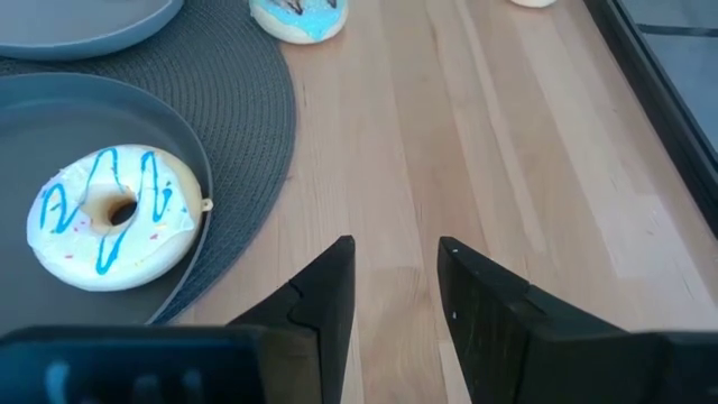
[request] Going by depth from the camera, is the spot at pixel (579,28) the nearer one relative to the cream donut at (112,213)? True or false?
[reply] False.
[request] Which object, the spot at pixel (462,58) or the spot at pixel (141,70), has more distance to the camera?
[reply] The spot at pixel (462,58).
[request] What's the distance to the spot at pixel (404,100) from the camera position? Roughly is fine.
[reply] 30 cm.
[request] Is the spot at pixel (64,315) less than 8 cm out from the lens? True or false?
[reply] False.
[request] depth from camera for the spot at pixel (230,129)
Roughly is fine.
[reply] 26 cm.
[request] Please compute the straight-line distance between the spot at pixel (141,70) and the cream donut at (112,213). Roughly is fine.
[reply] 13 cm.
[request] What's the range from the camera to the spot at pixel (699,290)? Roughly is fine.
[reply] 26 cm.
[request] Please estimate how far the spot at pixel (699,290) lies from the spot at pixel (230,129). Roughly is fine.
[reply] 35 cm.
